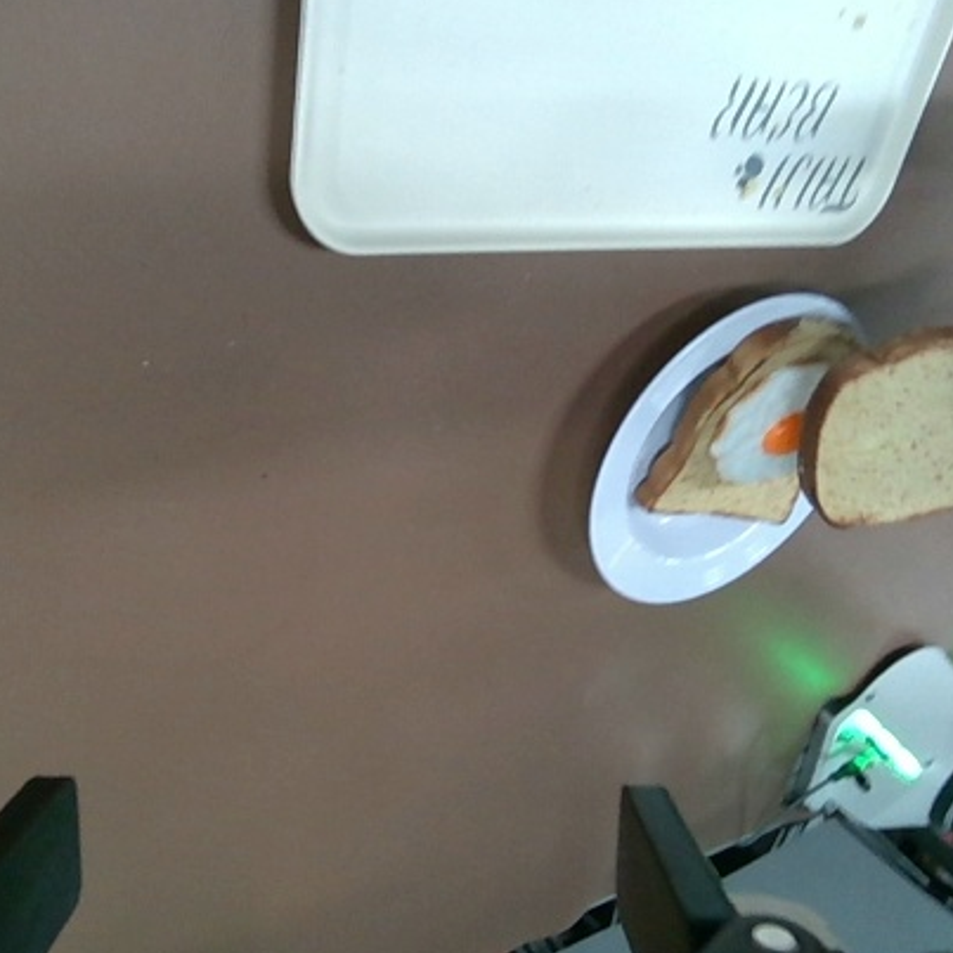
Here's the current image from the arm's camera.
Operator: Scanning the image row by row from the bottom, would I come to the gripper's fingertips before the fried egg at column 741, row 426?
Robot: Yes
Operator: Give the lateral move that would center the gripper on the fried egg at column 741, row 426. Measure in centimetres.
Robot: Right 20.4 centimetres
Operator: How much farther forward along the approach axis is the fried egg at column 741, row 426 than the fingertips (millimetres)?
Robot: About 380 millimetres
